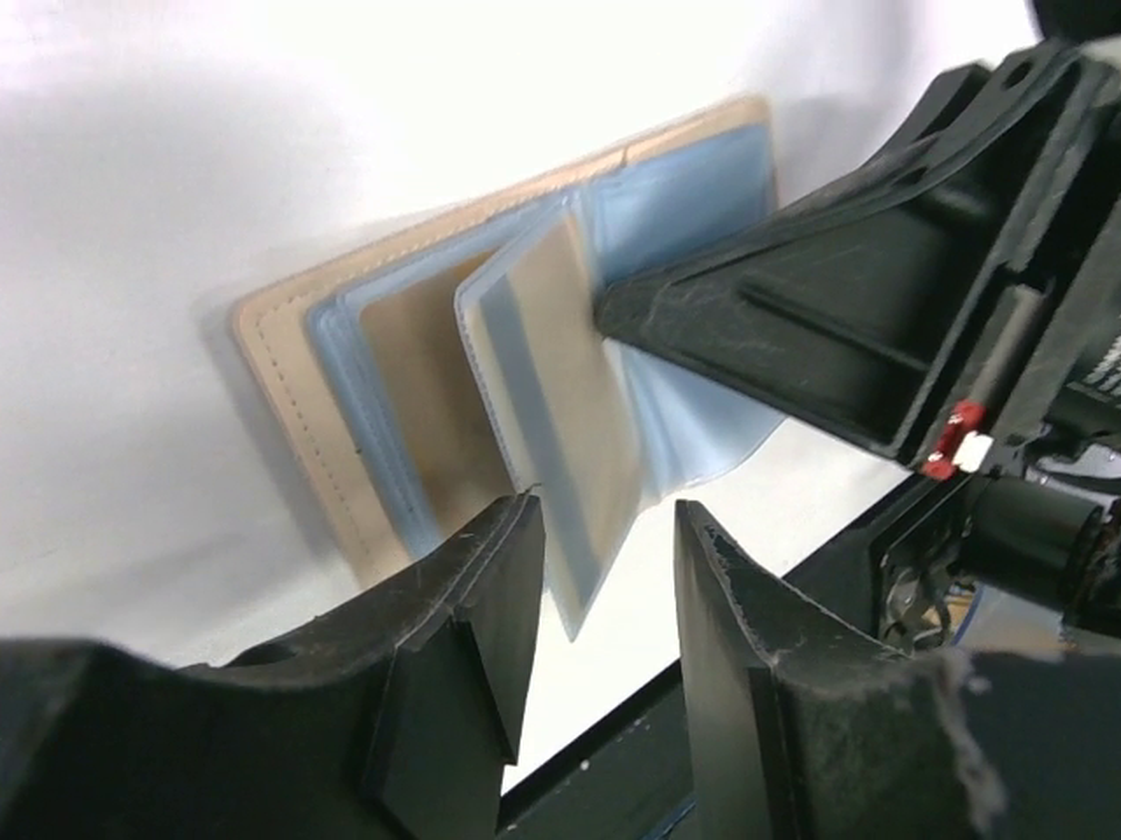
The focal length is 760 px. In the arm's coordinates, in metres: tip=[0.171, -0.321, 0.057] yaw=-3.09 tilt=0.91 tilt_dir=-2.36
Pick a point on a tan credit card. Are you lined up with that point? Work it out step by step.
Tan credit card: pixel (550, 359)
Spot straight below the gripper: (467, 447)
Error right in the picture ≈ 0.019 m
Error up in the picture ≈ 0.021 m
Picture right, in the arm's axes = (cos(yaw), sin(yaw)) = (cos(-3.09), sin(-3.09)) = (-0.999, -0.052)
Picture up, in the arm's axes = (-sin(yaw), cos(yaw)) = (0.052, -0.999)
Move = error right × picture right + error up × picture up = 0.019 × (-0.999, -0.052) + 0.021 × (0.052, -0.999) = (-0.018, -0.022) m
Target = tip + move = (0.171, -0.321) + (-0.018, -0.022) = (0.153, -0.343) m
Length of the move = √((-0.018)² + (-0.022)²) = 0.028 m
Lined up (within 0.02 m)? 0.028 ≥ 0.02, so no
